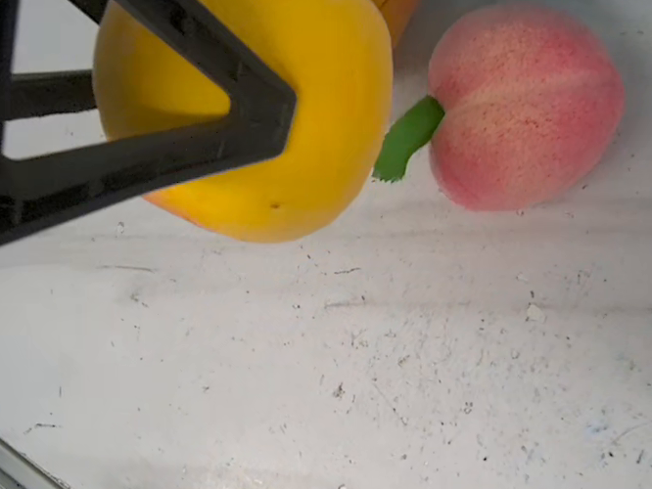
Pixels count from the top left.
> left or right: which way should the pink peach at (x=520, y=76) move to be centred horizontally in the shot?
Left
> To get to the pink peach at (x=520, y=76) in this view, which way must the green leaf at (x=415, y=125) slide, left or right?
Right
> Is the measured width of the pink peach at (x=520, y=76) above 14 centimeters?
No
